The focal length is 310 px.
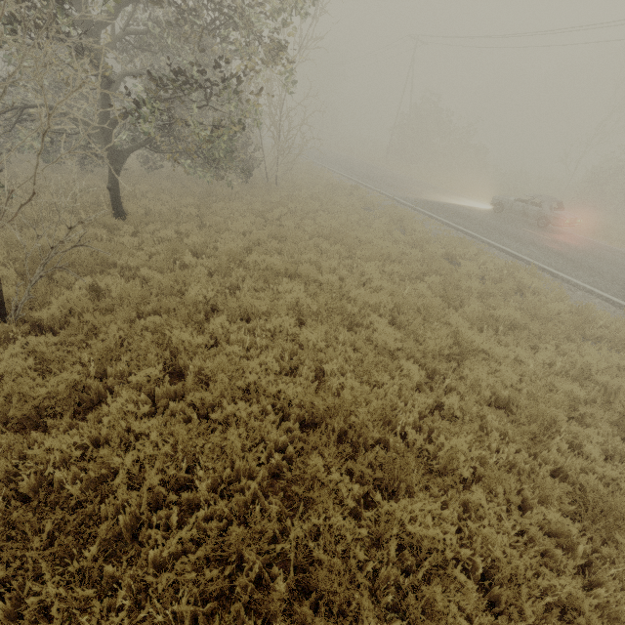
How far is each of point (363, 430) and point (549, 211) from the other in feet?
57.9

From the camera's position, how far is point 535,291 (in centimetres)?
929

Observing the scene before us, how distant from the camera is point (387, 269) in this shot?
9195 mm

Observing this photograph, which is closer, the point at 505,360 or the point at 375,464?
the point at 375,464

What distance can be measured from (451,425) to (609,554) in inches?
79.9

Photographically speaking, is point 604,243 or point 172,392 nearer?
point 172,392

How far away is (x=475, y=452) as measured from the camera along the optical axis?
4219mm

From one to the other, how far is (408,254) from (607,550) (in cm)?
872

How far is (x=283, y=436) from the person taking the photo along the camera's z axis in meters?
4.20

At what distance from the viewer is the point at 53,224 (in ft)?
31.3

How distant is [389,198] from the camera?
19516 mm

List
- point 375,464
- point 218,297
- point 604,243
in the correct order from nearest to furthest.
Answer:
point 375,464 < point 218,297 < point 604,243

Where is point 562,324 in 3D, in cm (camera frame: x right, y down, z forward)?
(641, 31, 800)

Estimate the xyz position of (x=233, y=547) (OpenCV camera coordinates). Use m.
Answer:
(-0.77, 2.30, 3.06)

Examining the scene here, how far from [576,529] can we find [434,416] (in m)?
1.96

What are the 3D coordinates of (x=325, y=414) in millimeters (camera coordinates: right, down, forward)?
(199, 1542, 4723)

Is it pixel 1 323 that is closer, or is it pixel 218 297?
pixel 1 323

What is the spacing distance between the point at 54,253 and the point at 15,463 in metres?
3.29

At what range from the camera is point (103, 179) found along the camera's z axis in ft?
48.1

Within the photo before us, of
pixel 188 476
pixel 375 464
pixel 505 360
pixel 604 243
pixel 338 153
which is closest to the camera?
pixel 188 476
